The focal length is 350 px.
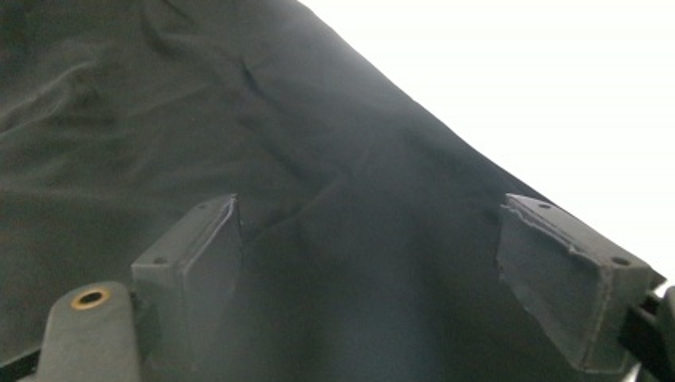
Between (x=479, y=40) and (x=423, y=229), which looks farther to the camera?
(x=479, y=40)

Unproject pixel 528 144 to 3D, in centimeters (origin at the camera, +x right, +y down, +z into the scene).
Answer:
(9.3, -2.3, 16.8)

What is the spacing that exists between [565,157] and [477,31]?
0.361 feet

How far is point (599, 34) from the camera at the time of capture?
0.214m

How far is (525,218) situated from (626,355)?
32 mm

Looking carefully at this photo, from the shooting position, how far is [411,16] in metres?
0.240

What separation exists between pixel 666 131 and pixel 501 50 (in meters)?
0.094

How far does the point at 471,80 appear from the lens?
0.199 m

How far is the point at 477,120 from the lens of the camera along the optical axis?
0.181m

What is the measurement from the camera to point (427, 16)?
239 mm

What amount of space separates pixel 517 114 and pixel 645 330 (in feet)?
0.464

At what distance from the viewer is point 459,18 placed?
0.236 m

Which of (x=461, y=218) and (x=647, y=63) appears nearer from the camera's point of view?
(x=461, y=218)

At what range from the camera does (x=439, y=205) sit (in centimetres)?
15.6

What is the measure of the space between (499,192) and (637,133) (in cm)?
7.9

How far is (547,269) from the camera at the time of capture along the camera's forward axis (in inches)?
3.06

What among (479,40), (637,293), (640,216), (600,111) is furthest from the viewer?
(479,40)

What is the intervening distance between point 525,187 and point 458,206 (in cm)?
3.0

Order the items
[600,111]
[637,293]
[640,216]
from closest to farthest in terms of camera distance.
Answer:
1. [637,293]
2. [640,216]
3. [600,111]

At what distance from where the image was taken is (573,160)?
16.1cm

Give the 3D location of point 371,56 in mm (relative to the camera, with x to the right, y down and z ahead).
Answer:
(22, -84, 217)

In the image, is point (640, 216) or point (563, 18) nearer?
point (640, 216)

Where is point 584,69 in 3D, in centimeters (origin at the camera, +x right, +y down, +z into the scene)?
(14.1, -6.9, 19.7)
